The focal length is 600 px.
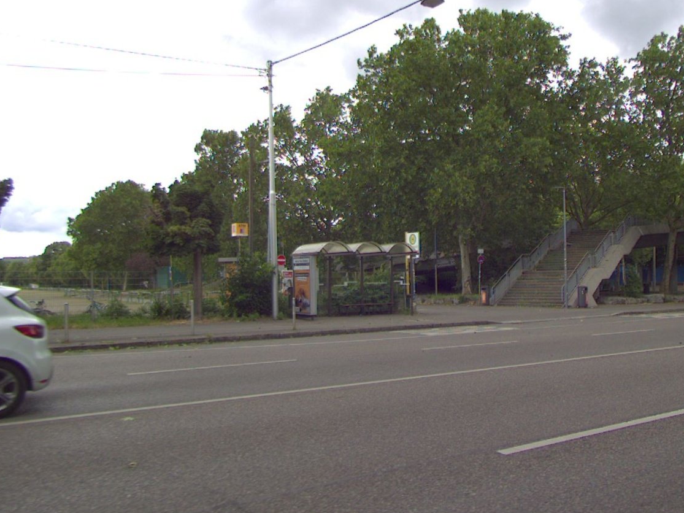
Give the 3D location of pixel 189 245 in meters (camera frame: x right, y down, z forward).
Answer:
(-4.84, -0.35, 19.54)

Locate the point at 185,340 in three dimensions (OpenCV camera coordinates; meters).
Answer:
(-3.78, 1.96, 14.90)

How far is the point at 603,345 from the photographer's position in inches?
470

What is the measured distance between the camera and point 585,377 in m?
8.19

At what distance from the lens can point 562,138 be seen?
33303mm

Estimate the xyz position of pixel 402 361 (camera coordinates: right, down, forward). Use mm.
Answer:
(1015, 1679, 9946)

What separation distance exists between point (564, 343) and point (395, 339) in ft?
12.0

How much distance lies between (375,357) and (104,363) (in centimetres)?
485

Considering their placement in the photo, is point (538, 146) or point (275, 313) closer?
point (275, 313)

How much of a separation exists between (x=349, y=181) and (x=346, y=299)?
15.6 meters

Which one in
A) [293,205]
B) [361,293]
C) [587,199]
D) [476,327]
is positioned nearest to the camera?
[476,327]

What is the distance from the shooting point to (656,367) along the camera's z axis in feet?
29.7

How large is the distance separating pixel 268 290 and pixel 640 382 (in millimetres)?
16842

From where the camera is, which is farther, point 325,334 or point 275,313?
point 275,313

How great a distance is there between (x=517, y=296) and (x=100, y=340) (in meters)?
28.2

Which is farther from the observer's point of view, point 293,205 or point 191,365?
point 293,205

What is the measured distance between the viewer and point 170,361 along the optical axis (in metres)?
10.3

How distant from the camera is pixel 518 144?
31.6 meters

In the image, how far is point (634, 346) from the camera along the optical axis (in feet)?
38.6

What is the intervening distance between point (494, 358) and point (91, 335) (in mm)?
6400

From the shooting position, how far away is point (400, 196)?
113 ft

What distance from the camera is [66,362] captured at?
7.01 metres

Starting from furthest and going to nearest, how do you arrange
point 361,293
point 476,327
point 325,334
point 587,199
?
point 587,199 → point 361,293 → point 476,327 → point 325,334
